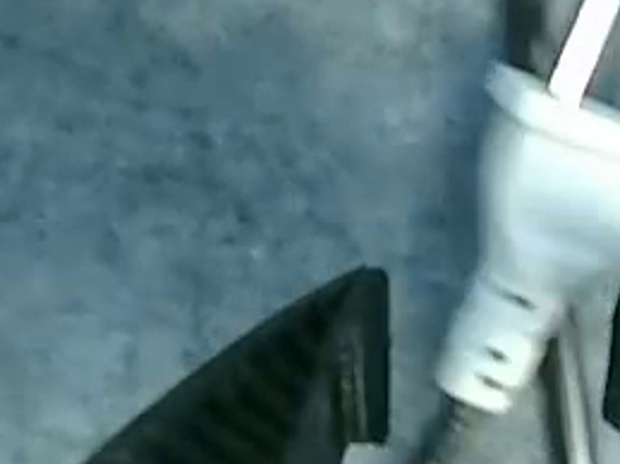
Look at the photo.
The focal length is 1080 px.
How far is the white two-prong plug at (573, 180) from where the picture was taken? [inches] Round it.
5 inches
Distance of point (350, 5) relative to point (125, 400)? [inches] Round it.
2 inches
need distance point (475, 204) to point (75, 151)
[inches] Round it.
2 inches
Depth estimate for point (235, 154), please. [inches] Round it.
5 inches
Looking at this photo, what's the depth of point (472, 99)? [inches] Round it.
5 inches
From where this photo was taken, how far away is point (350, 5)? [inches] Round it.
5 inches
